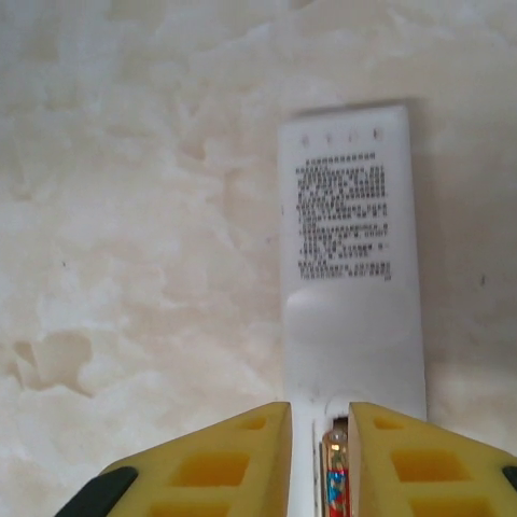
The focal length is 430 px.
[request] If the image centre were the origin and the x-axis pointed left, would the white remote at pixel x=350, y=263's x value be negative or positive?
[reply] Negative.
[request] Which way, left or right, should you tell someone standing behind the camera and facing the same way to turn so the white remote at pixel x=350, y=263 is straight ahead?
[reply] Right.
